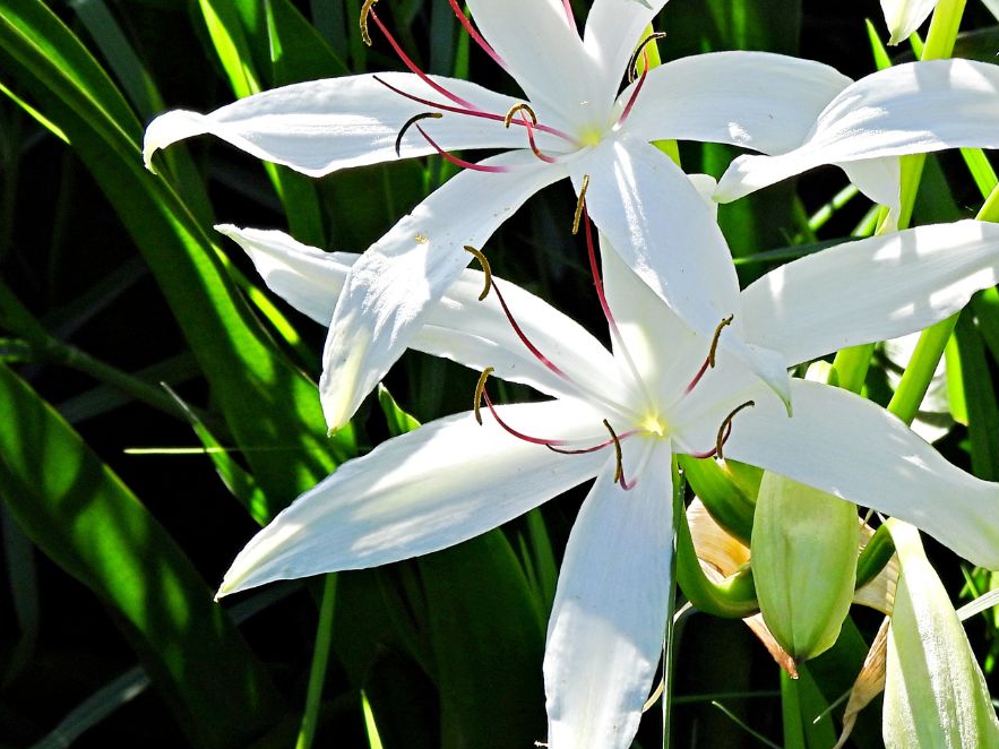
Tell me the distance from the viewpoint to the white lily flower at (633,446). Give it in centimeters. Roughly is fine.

45cm

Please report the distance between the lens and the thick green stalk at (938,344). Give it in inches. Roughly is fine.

18in

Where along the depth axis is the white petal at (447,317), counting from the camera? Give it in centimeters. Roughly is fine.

44cm

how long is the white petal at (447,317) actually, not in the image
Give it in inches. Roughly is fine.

3in

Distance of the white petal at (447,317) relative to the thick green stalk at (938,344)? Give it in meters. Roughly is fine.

0.10m

